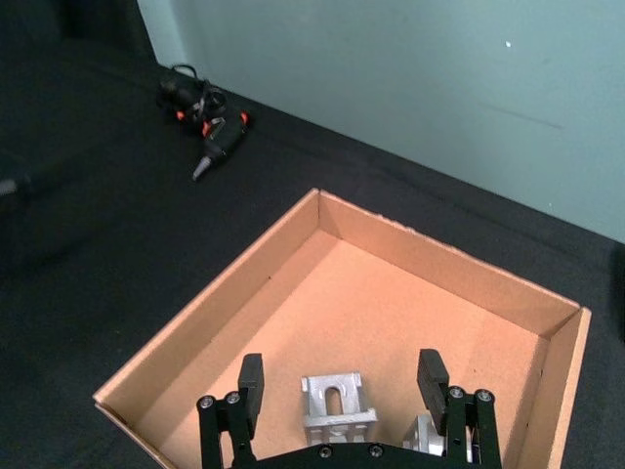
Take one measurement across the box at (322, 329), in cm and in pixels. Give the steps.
Actual size ≈ 24.4 cm
Edges: (163, 329), (587, 329)
Size in pixels = 587 - 163 = 424 px
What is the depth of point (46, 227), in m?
0.327
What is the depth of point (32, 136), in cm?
42.5
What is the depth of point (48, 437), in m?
0.214
